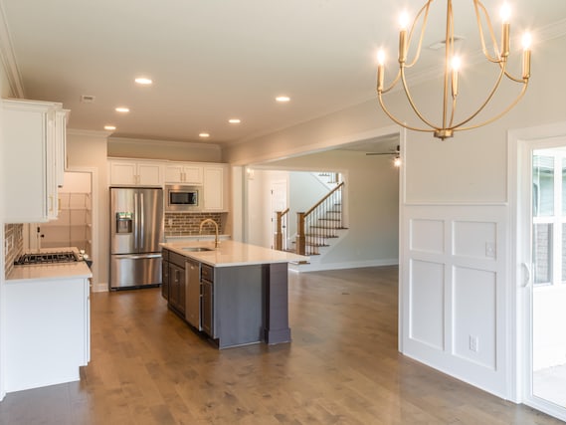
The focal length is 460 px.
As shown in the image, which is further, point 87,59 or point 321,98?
point 321,98

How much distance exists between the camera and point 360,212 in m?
10.2

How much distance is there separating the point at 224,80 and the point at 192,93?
25.3 inches

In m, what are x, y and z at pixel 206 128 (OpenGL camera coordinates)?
(-1.19, 1.30, -7.17)

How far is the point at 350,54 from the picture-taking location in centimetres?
362

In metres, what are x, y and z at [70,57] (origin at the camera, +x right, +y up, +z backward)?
(-1.72, 1.26, -3.77)

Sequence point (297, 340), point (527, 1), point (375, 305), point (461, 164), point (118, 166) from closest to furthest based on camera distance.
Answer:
1. point (527, 1)
2. point (461, 164)
3. point (297, 340)
4. point (375, 305)
5. point (118, 166)

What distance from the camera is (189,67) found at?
399 centimetres

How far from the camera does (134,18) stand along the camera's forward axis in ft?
9.80

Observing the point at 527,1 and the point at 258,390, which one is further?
the point at 258,390

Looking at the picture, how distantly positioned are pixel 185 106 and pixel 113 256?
129 inches

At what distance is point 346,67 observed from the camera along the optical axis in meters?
3.94

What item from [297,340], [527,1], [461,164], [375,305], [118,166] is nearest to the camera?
[527,1]

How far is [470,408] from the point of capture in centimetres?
318

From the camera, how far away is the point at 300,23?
302 cm

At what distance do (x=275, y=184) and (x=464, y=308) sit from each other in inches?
331

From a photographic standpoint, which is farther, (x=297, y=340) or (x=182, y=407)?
(x=297, y=340)

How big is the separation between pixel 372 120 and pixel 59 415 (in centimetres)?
376

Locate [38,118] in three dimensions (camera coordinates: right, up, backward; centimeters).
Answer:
(-189, 72, -360)

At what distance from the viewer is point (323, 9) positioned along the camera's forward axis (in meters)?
2.81

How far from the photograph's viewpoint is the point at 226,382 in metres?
3.68

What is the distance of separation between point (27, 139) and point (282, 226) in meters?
8.10

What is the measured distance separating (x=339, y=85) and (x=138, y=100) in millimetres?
2291
